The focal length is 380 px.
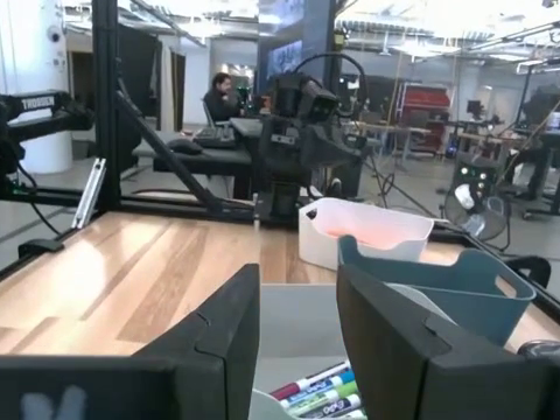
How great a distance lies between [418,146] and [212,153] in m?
3.612

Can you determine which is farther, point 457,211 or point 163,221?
point 457,211

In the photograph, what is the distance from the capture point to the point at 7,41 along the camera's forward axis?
3.057m

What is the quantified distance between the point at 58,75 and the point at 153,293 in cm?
366.9

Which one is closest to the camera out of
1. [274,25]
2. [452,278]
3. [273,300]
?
[273,300]

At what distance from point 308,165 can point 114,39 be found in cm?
42.9

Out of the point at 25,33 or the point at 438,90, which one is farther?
the point at 438,90

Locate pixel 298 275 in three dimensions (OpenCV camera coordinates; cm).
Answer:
(2.6, 9.7, 56.1)

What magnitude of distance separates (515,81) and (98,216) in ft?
15.210

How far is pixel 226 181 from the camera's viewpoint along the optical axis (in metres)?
1.180

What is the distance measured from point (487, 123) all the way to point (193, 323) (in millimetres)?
4790

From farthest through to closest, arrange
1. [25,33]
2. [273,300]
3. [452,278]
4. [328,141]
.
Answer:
[25,33] → [328,141] → [452,278] → [273,300]

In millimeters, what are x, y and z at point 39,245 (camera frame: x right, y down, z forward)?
(-360, 53, 546)

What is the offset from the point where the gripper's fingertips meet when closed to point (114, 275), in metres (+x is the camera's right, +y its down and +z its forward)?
(-0.229, 0.070, 0.391)

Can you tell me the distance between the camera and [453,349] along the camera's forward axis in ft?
0.201

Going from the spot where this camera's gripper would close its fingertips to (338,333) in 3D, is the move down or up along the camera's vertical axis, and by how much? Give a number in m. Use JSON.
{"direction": "down", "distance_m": 0.105}

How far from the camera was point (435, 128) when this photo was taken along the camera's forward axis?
4.222 m

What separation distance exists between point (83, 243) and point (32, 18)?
3487mm

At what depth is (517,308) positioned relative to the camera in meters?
0.386

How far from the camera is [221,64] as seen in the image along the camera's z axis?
4.264 m

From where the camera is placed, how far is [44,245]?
549 mm

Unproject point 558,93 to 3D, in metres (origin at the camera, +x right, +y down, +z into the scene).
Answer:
(2.916, -1.218, 4.085)

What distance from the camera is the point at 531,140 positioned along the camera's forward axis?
4006 millimetres

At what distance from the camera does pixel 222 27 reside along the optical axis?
156.97 inches

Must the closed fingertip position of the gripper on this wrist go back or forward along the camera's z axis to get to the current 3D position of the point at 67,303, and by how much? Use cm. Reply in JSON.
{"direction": "forward", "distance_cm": 31.5}

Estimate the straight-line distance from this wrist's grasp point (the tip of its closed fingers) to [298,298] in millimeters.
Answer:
271

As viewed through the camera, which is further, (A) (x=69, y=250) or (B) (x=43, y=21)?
(B) (x=43, y=21)
